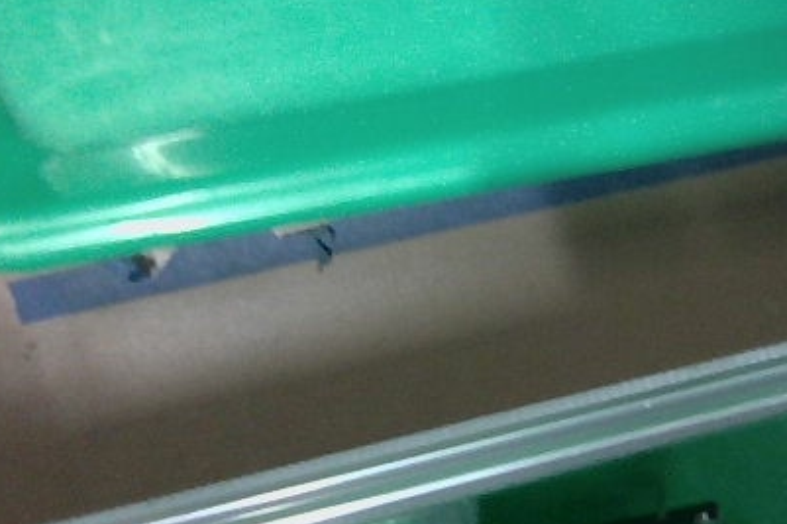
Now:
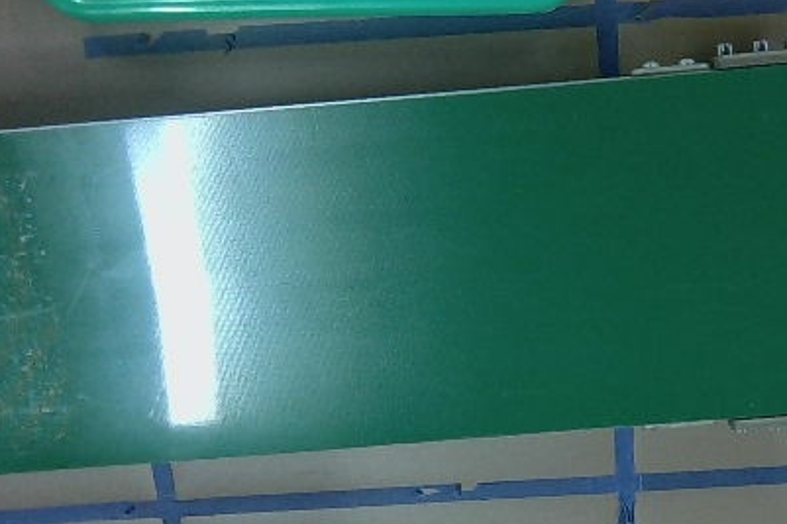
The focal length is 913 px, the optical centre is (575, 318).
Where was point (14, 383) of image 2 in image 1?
out of view
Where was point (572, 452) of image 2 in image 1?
out of view
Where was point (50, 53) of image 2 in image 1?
out of view
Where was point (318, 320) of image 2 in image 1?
out of view
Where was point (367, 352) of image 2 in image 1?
out of view
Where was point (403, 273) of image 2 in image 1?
out of view
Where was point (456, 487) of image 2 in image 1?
out of view
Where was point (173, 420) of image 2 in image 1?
out of view
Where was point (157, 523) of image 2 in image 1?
out of view
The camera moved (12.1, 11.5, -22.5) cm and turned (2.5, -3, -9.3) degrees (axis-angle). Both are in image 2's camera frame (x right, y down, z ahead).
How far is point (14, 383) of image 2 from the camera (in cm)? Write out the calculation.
Same point in image 1: out of view, so can't triangulate
Depth by eye ≈ 39.7 cm
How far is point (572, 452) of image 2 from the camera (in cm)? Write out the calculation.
Same point in image 1: out of view, so can't triangulate
Depth by eye ≈ 48.0 cm
